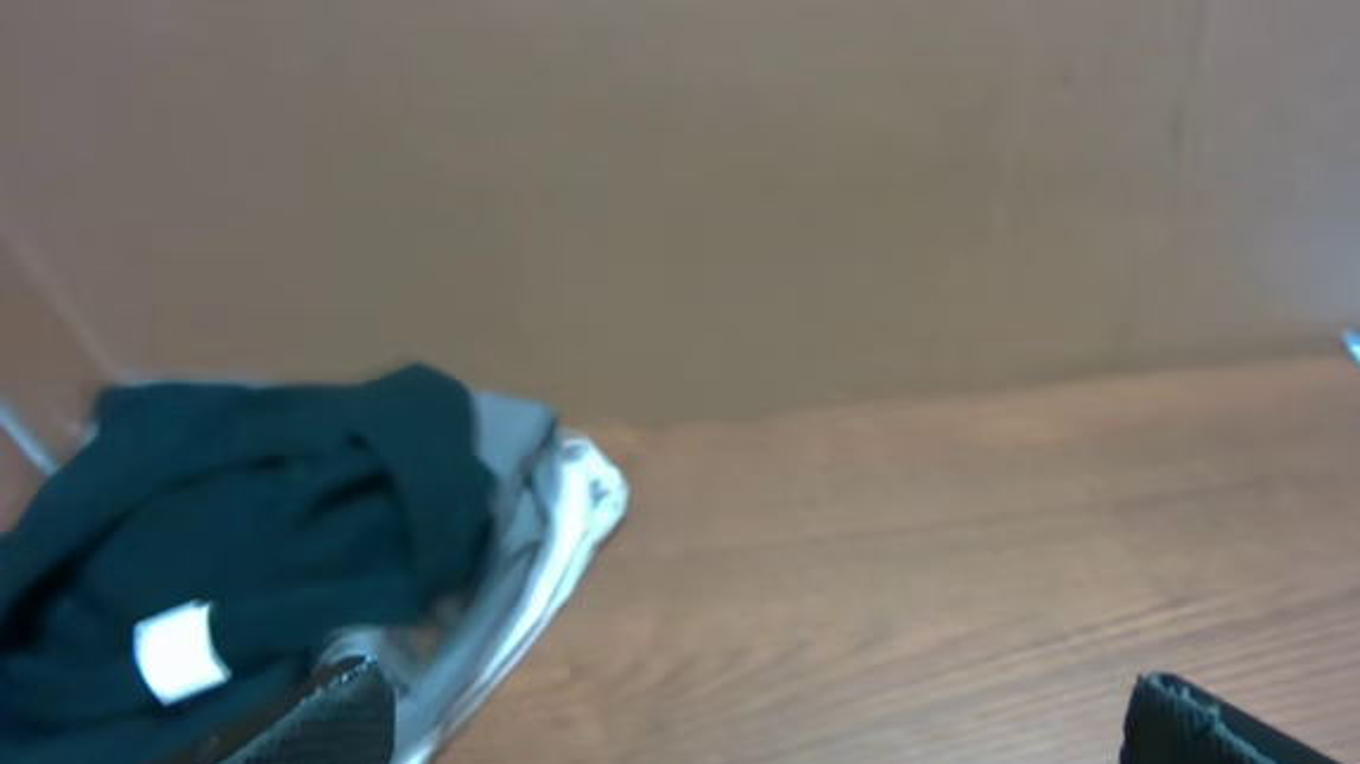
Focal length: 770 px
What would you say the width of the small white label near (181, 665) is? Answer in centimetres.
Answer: 3 cm
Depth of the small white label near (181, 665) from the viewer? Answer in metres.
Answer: 0.32 m
